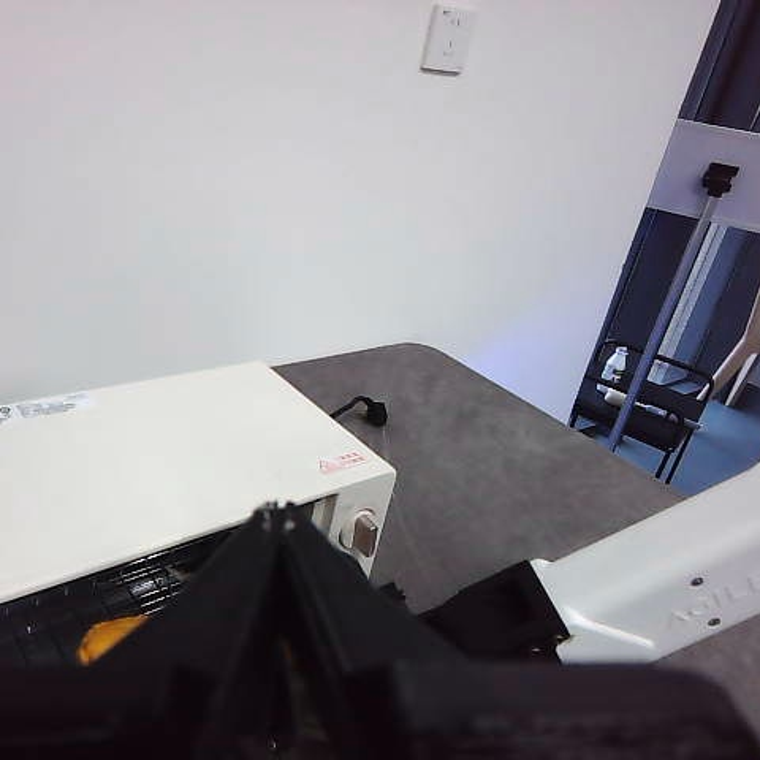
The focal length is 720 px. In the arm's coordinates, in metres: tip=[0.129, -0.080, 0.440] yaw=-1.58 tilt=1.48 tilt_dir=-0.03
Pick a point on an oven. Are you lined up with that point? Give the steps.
Oven: at (110, 461)
Going straight down, the gripper lands: below the picture
Offset right in the picture: about -0.092 m
Offset up in the picture: about 0.349 m
Picture right, in the arm's axes = (cos(yaw), sin(yaw)) = (cos(-1.58), sin(-1.58)) = (-0.009, -1.000)
Picture up, in the arm's axes = (-sin(yaw), cos(yaw)) = (1.000, -0.009)
Move = offset right * picture right + offset up * picture up = -0.092 * (-0.009, -1.000) + 0.349 * (1.000, -0.009) = (0.350, 0.089) m
Goal = tip + move = (0.129, -0.080) + (0.350, 0.089) = (0.479, 0.009) m
Distance to move = sqrt(0.350^2 + 0.089^2) = 0.361 m
Lined up (within 0.02 m)? 0.361 >= 0.02, so no
